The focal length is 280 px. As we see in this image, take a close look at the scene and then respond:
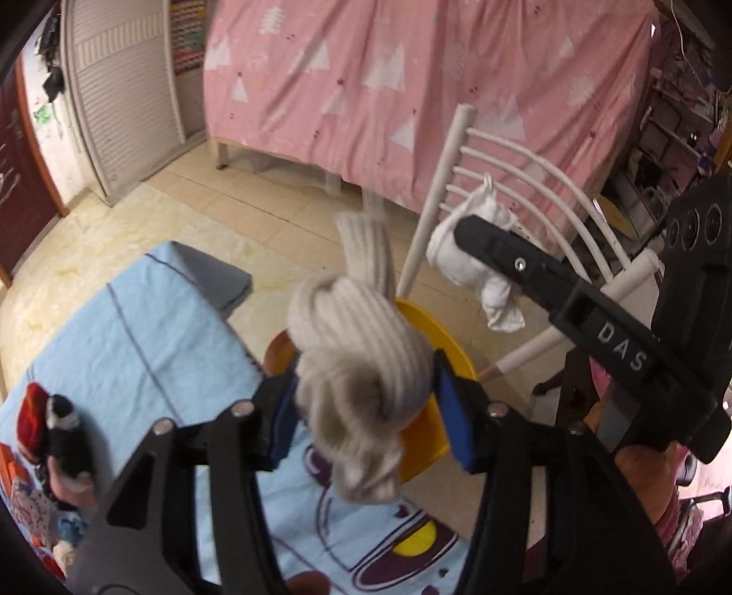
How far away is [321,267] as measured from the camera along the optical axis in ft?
4.008

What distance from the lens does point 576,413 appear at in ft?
1.834

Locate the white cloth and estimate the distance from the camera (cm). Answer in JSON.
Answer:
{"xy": [462, 256], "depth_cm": 13.9}

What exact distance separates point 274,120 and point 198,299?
1.318 m

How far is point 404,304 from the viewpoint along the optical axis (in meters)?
0.373

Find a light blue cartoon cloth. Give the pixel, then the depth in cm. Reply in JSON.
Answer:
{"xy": [137, 348], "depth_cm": 17.4}

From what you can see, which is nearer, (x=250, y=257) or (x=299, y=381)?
(x=299, y=381)

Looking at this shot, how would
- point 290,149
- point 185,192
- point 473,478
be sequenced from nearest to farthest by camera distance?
1. point 473,478
2. point 290,149
3. point 185,192

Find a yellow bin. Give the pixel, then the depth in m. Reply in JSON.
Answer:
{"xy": [430, 430], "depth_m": 0.371}

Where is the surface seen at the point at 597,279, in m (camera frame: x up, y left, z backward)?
(0.059, -1.399, -1.323)

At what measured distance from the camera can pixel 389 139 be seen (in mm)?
1043

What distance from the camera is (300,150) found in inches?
48.07

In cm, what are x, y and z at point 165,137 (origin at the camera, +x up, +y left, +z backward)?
(113.3, 152.7, -145.0)

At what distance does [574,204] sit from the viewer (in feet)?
2.731

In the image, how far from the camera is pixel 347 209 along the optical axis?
4.794 feet

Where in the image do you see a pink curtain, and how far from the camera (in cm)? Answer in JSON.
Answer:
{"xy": [412, 92], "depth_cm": 89.3}

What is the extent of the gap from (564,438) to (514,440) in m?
0.021

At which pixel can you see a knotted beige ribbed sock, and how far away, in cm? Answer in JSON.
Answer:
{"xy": [362, 362], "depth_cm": 9.9}

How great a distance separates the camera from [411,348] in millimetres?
105

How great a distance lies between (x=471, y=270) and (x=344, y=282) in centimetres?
6.7

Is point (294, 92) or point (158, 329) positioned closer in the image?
point (158, 329)

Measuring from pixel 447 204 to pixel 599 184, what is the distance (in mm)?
780
